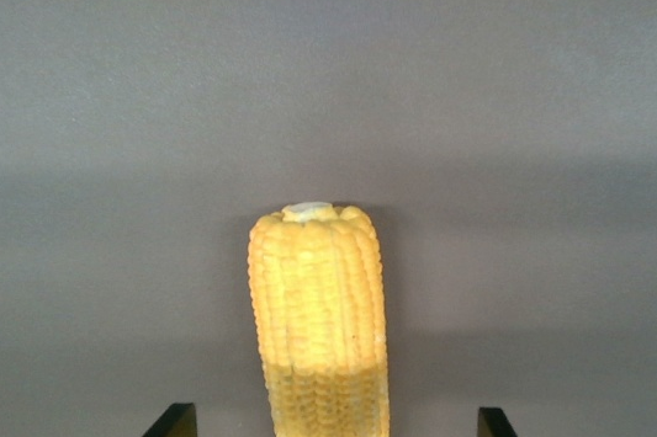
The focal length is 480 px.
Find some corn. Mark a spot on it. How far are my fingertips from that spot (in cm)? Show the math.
Where the fingertips would meet: at (341, 417), depth: about 16.4 cm
Corn: at (316, 288), depth: about 16.8 cm
Ahead = object depth - fingertip depth = 16.8 - 16.4 = 0.4 cm
Right of the fingertips: about -0.9 cm
Down from the fingertips: about -4.4 cm
Straight-line distance = sqrt(ahead^2 + right^2 + down^2) = sqrt(0.4^2 + (-0.9)^2 + (-4.4)^2) = 4.5 cm
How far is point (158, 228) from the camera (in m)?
0.207
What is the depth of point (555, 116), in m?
0.194
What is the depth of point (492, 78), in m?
0.191
